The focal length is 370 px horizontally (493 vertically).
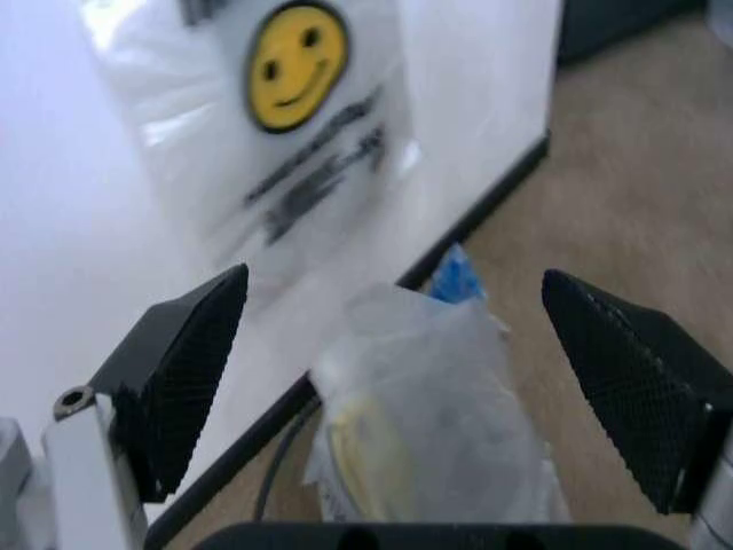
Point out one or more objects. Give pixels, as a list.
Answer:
- garbage bag (424, 435)

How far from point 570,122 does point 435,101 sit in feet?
1.64

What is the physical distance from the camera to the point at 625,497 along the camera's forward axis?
486mm

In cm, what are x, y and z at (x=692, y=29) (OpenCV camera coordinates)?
(82.0, -46.3, 93.1)

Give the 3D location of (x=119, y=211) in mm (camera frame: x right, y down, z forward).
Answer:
(-240, -48, 363)

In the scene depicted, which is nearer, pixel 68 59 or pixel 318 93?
pixel 68 59

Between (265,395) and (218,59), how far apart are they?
1.294ft

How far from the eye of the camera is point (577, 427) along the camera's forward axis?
0.55 meters

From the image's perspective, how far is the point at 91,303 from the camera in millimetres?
382

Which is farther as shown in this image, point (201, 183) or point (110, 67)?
point (201, 183)

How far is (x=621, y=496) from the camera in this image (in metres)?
0.49

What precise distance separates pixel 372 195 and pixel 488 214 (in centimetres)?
35.2

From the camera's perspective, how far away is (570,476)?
51.6 centimetres

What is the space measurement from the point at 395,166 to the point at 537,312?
331 mm

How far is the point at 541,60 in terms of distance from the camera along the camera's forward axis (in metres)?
0.68

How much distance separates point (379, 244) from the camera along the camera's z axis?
613 millimetres

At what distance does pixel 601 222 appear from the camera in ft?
2.35

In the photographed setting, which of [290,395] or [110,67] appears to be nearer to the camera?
[110,67]
